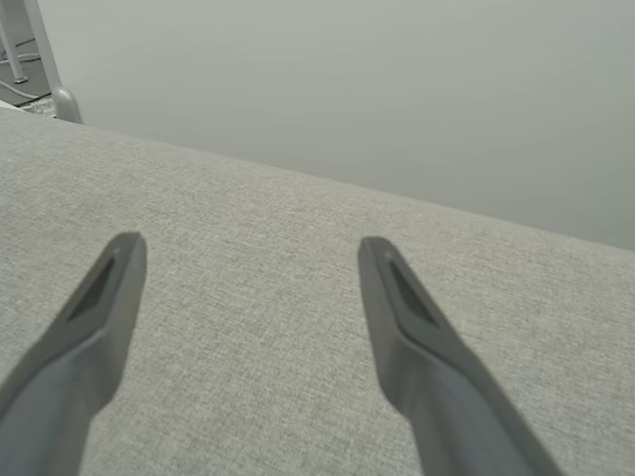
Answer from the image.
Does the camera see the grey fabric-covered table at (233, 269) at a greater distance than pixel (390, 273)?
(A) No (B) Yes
(B) Yes
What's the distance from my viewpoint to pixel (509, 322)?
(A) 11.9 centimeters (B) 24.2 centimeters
(B) 24.2 centimeters
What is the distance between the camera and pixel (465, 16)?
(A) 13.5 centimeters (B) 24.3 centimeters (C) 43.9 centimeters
(C) 43.9 centimeters
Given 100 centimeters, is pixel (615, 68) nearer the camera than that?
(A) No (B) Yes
(B) Yes
